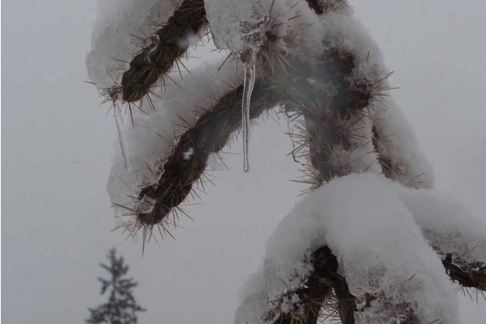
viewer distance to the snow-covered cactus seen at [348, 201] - 0.740 meters
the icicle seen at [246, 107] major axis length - 0.084 meters
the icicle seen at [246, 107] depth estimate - 0.716 meters
